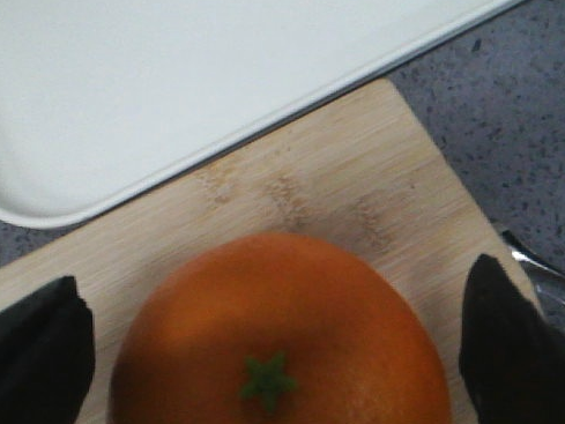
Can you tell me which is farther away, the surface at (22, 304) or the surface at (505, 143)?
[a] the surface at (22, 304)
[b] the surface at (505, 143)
[b] the surface at (505, 143)
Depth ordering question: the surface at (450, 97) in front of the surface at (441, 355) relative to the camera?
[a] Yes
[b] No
[b] No
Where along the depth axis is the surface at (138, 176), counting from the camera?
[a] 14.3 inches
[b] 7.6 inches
[b] 7.6 inches
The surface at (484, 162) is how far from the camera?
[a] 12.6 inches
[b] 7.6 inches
[b] 7.6 inches
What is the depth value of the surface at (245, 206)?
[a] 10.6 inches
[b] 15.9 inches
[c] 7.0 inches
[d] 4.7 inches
[c] 7.0 inches
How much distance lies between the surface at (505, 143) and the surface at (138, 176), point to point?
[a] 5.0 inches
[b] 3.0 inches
[a] 5.0 inches
